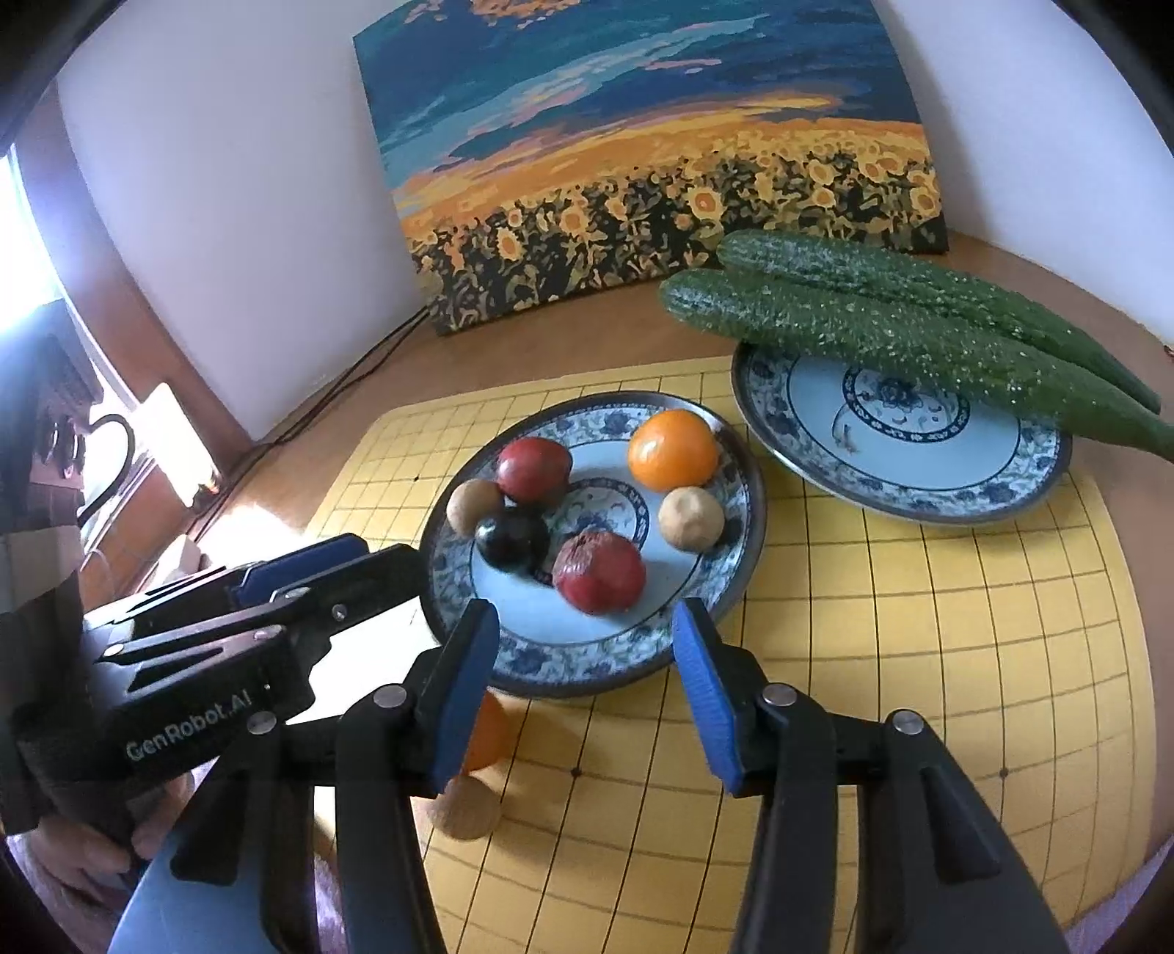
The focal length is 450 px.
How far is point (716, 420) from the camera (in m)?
0.186
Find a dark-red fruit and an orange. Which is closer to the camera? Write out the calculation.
Dark-red fruit: pixel (601, 574), depth ≈ 14.1 cm
Orange: pixel (674, 445), depth ≈ 16.5 cm
Depths: 14.1 < 16.5
Closer: dark-red fruit
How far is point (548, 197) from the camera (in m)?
0.328
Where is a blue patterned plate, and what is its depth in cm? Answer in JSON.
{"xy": [556, 650], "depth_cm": 15.6}
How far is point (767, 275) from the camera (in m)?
0.219
